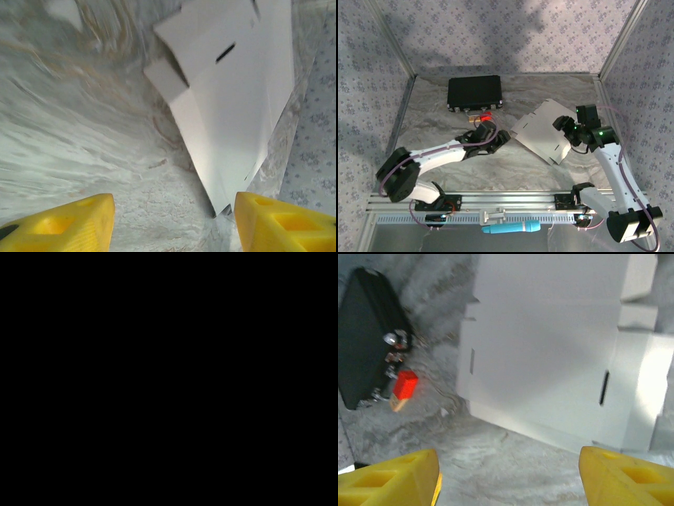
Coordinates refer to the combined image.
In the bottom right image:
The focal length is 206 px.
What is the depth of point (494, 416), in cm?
31.6
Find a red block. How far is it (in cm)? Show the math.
Location: (404, 385)
Endpoints: (393, 387), (412, 394)
Size in pixels = √((412 − 393)² + (394 − 387)²) = 20 px
Physical size ≈ 4.3 cm
Depth = focal length × physical size ÷ size in pixels = 206 × 4.3 ÷ 20 = 44.3 cm
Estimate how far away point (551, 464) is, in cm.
29.6
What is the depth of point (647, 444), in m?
0.228
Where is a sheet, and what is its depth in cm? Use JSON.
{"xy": [548, 353], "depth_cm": 25.8}
